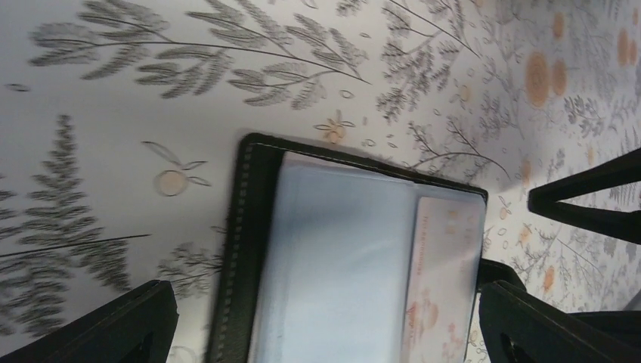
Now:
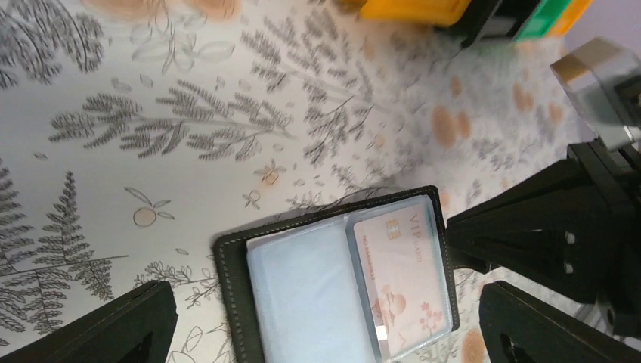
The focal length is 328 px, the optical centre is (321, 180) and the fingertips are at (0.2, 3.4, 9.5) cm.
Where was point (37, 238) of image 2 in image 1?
[22, 209]
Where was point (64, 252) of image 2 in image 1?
[61, 230]
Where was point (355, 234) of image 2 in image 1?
[418, 211]
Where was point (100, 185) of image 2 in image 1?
[108, 136]
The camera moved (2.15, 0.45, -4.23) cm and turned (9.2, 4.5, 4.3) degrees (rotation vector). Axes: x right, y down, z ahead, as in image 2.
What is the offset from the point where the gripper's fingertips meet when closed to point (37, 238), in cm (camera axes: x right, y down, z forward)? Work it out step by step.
In image 1: (22, 209)
Lens distortion: small
Corrected for the turn = (22, 209) rotated by (-9.2, -4.5, -4.3) degrees = (-35, 294)
Shift in x = -35 - 37 = -72 px
Pixels from centre = -35 - 321 = -356 px
Depth = (focal length · move right - pixels from centre · move ahead) / shift = (328 · 2.15 - (-356) · (-4.23)) / (-72) = (705.2 - 1505.88) / (-72) = -800.68 / (-72) = 11.1 cm
Right of the camera = (x - centre x) · depth / focal length = (37 - 321) · 11.1 / 328 = -9.6 cm
Down from the camera = (y - centre y) · depth / focal length = (238 - 180) · 11.1 / 328 = 2.0 cm
Offset = (right, down, depth) - fingertips = (-9.6, 2.0, 11.1) - (0.2, 3.4, 9.5) = (-9.8, -1.4, 1.6) cm
Would closing now pinch that exact spot? no
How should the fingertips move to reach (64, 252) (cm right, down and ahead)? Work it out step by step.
In image 1: (61, 230)
Lens distortion: small
Corrected for the turn = (61, 230) rotated by (-9.2, -4.5, -4.3) degrees = (10, 315)
Shift in y = 315 - 252 = 63 px
Pixels from centre = 315 - 180 = 135 px
Depth = (focal length · move down - pixels from centre · move ahead) / shift = (328 · 0.45 - 135 · (-4.23)) / 63 = (147.6 - (-571.05)) / 63 = 718.65 / 63 = 11.4 cm
Right of the camera ≈ -9.1 cm
Down from the camera ≈ 2.6 cm
Offset = (right, down, depth) - fingertips = (-9.1, 2.6, 11.4) - (0.2, 3.4, 9.5) = (-9.3, -0.8, 1.9) cm
Would closing now pinch that exact spot? no
